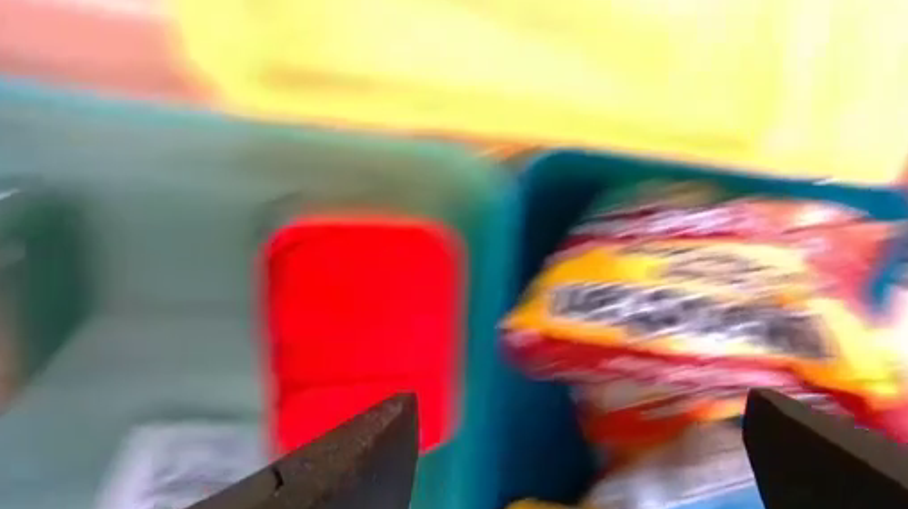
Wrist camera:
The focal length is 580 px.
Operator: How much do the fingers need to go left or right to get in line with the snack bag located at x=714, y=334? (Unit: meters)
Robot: right 0.045 m
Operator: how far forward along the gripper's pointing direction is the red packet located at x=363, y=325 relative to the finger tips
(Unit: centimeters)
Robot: 3.7 cm
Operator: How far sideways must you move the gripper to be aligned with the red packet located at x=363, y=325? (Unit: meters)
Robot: left 0.052 m
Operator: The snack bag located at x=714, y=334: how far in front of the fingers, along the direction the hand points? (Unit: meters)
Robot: 0.066 m
